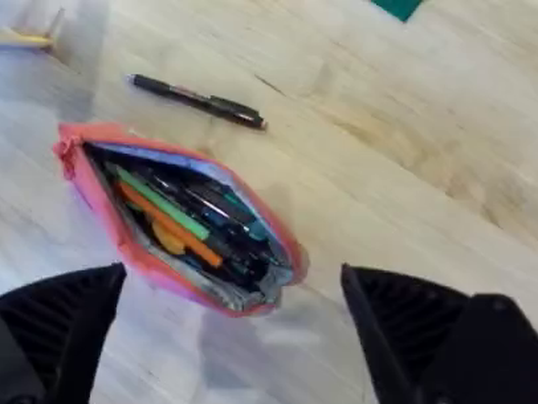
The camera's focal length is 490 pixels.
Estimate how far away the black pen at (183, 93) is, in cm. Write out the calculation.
Real span ≈ 13.5 cm
Opposite edges: (131, 75), (267, 123)
Span in the image = √((267 − 131)² + (123 − 75)²) = 144 px
Distance from the camera = focal length × real span / span in the image = 490 × 13.5 / 144 = 45.9 cm
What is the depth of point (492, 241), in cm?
40.6
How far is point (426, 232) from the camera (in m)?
0.41
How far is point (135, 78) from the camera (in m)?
0.45
